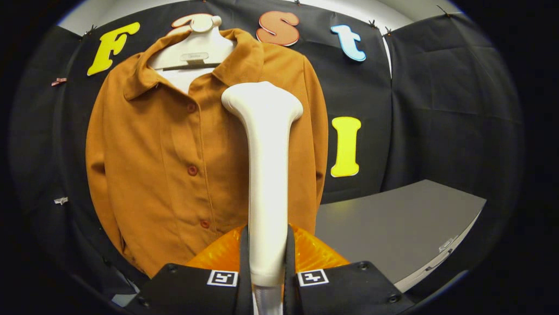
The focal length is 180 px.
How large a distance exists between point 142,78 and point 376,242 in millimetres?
491

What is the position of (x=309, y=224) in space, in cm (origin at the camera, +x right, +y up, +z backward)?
(4.8, -12.1, -25.9)

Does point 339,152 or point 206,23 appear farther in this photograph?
point 339,152

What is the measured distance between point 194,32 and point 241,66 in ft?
0.476

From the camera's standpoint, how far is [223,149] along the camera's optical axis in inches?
9.14

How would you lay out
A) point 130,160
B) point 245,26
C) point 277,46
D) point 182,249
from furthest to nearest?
point 245,26
point 277,46
point 182,249
point 130,160

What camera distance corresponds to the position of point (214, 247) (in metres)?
0.098

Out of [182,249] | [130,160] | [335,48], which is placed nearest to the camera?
[130,160]

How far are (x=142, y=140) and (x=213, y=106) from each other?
0.406 feet

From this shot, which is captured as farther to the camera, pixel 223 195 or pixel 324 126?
pixel 324 126

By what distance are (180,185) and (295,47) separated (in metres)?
0.755

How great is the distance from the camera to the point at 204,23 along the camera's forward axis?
0.685ft

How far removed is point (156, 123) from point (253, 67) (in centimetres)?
17.2

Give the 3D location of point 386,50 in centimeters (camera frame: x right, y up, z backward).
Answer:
(67.1, 73.0, -74.6)

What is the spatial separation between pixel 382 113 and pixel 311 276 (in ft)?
3.142

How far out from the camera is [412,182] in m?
0.751

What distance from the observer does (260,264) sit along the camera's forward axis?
0.332ft

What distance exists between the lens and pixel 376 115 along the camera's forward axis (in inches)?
31.02

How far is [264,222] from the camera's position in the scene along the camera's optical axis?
0.113m

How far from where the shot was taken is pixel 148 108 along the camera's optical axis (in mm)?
201

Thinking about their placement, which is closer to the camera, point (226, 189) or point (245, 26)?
point (226, 189)

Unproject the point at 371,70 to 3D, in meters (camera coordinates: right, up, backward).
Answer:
(0.493, 0.516, -0.736)

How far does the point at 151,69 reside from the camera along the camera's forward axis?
0.196m
